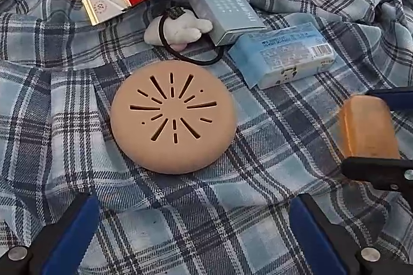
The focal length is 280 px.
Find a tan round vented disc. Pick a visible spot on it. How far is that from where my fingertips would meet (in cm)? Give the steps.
Where the fingertips would meet: at (194, 193), depth ~ 13.1 cm
Tan round vented disc: at (173, 116), depth ~ 17.5 cm
Ahead = object depth - fingertip depth = 17.5 - 13.1 = 4.4 cm
Right of the fingertips ~ -1.3 cm
Down from the fingertips ~ -3.7 cm
Straight-line distance = sqrt(ahead**2 + right**2 + down**2) = sqrt(4.4**2 + (-1.3)**2 + (-3.7)**2) = 5.9 cm
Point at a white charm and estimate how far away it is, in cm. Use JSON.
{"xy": [181, 32], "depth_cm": 19.9}
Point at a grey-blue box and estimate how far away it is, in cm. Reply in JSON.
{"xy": [227, 9], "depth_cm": 20.6}
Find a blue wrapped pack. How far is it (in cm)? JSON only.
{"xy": [286, 50], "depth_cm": 19.7}
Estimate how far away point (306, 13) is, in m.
0.232
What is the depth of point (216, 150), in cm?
16.5
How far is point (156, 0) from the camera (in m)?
0.233
